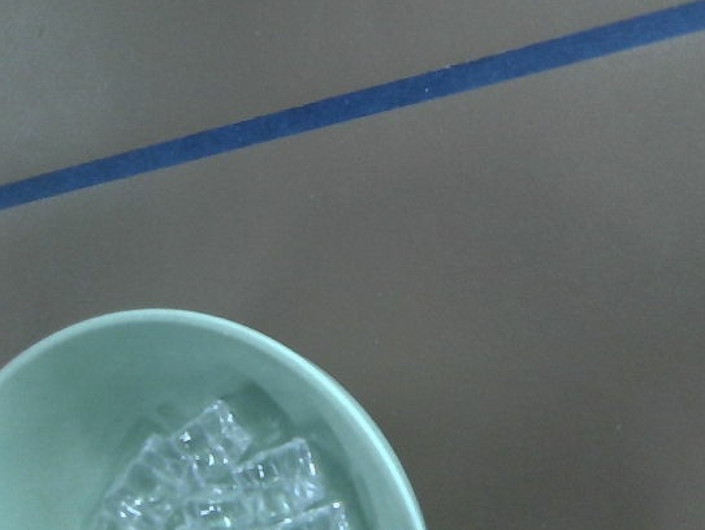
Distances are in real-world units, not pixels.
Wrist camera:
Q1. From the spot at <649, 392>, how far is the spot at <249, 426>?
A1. Around 12.6 centimetres.

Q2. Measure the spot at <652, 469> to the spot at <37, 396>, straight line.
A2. Straight line: 19.2 centimetres.

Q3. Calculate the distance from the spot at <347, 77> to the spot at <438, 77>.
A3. That's roughly 3.3 centimetres.

